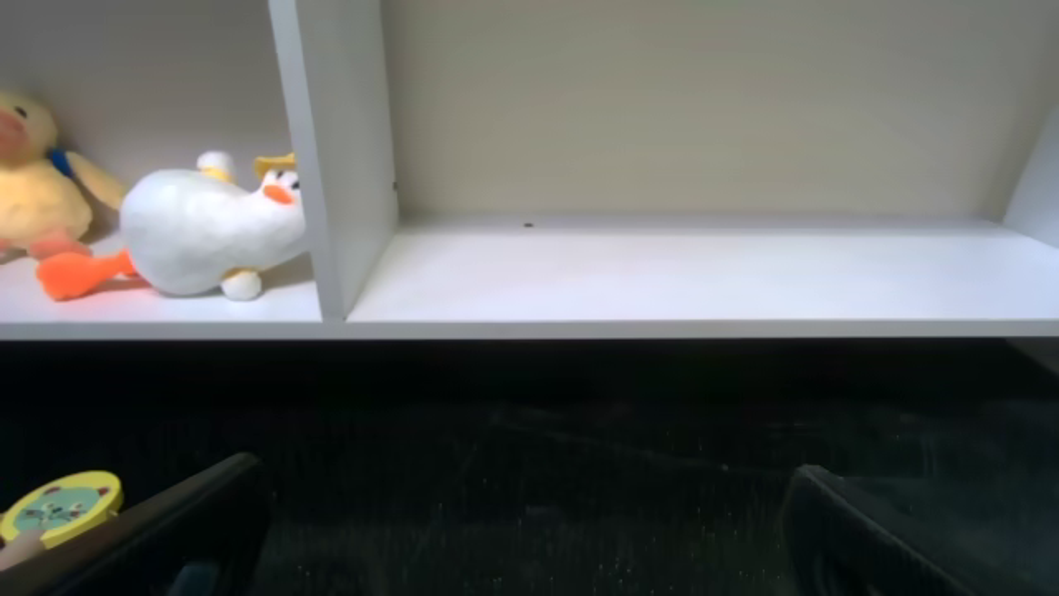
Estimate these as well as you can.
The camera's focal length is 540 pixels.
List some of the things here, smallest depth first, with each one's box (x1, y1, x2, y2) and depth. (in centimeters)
- yellow round toy: [0, 472, 122, 548]; 28.0 cm
- white duck plush toy: [36, 152, 304, 301]; 31.2 cm
- yellow duck plush toy: [0, 93, 126, 258]; 37.8 cm

